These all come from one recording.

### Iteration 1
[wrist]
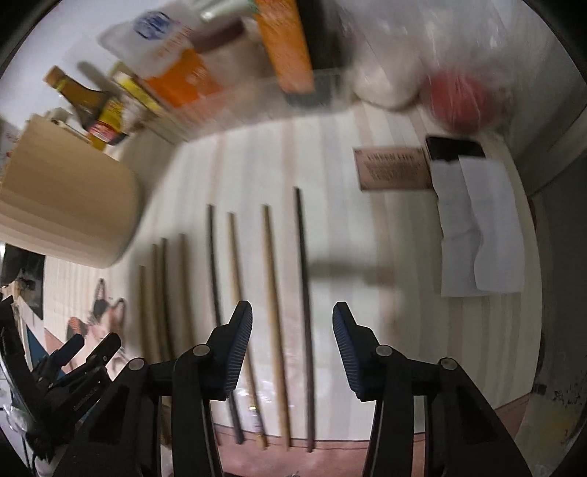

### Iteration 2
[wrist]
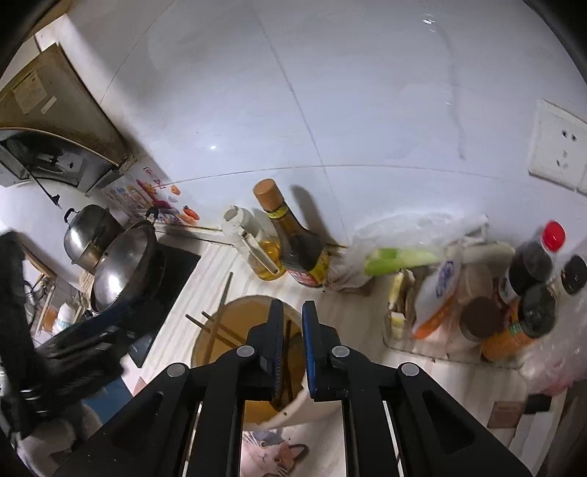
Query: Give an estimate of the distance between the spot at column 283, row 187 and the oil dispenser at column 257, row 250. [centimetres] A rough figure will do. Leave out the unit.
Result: 12
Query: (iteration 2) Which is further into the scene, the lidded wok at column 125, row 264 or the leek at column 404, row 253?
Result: lidded wok
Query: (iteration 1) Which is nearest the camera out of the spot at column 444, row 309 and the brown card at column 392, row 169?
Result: spot at column 444, row 309
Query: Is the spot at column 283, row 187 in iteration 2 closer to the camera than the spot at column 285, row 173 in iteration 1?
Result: no
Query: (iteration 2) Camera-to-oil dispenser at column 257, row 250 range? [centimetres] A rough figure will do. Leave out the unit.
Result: 39
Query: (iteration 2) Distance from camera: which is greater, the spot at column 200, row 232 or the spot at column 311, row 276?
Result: spot at column 200, row 232
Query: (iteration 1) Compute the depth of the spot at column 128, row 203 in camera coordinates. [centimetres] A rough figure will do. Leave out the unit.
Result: 23
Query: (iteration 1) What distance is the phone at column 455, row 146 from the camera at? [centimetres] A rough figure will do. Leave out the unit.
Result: 17
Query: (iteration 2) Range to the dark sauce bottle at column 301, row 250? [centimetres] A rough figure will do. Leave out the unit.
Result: 37
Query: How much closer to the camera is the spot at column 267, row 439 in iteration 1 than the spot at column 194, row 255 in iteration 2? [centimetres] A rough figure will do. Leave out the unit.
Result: 49
